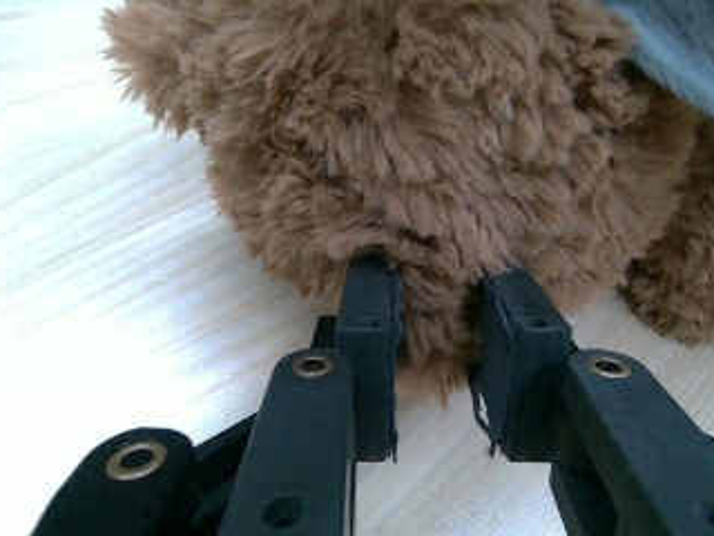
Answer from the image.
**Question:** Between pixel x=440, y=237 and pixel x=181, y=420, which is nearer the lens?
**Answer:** Pixel x=440, y=237 sits closer.

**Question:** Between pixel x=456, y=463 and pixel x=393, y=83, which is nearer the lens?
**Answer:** Pixel x=393, y=83 sits closer.

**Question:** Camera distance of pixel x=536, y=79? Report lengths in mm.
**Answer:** Maybe 74 mm.

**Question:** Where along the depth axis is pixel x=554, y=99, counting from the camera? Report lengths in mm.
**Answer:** About 76 mm.

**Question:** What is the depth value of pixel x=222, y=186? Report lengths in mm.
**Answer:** About 93 mm.

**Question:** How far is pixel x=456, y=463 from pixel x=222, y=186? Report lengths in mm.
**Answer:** It's about 102 mm.

